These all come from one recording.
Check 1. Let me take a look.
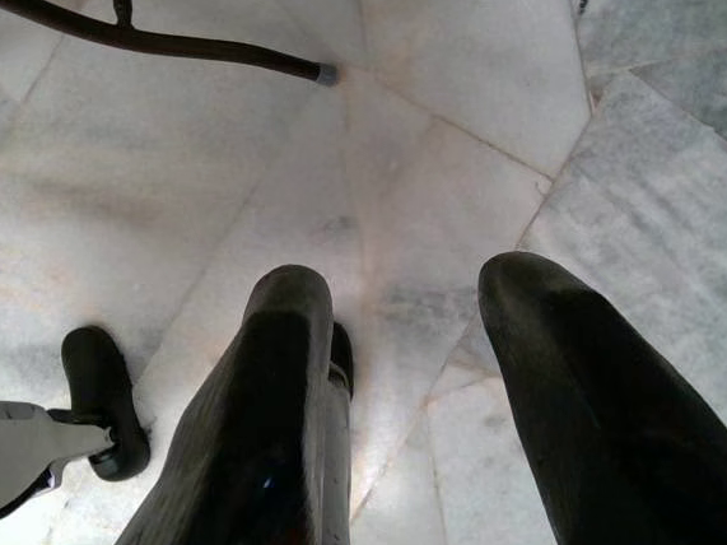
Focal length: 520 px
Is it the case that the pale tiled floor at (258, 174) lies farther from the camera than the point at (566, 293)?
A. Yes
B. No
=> A.
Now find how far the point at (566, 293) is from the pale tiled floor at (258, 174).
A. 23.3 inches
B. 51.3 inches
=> A.
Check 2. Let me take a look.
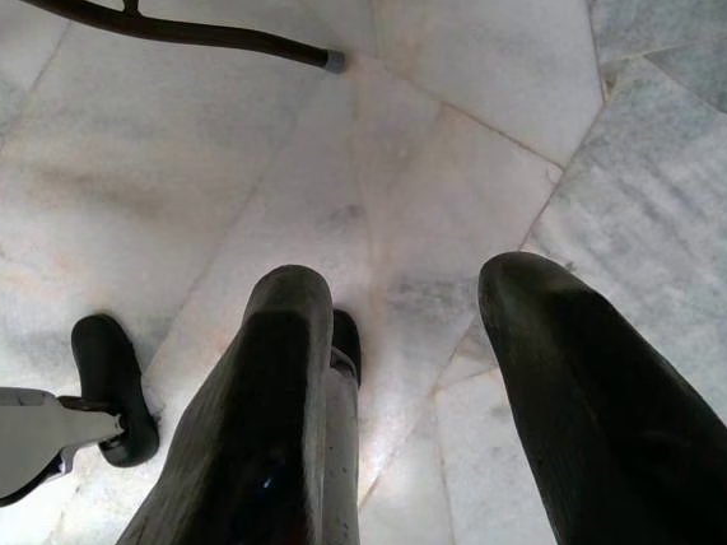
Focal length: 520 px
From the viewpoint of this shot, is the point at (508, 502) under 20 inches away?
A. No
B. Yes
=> A.
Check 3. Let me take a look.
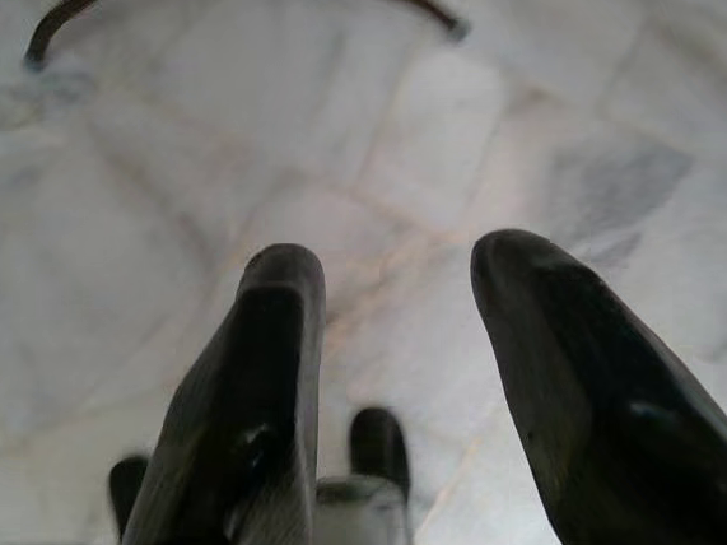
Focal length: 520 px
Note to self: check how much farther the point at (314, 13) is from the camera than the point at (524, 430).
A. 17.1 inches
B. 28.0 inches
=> B.
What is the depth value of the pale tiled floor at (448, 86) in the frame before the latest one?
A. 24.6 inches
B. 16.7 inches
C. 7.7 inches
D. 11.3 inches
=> A.
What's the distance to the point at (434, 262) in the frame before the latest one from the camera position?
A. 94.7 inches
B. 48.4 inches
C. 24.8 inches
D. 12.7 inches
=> C.
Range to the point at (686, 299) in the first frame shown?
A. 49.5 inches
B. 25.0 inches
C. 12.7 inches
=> B.
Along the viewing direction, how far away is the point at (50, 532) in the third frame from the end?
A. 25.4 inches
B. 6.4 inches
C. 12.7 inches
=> A.
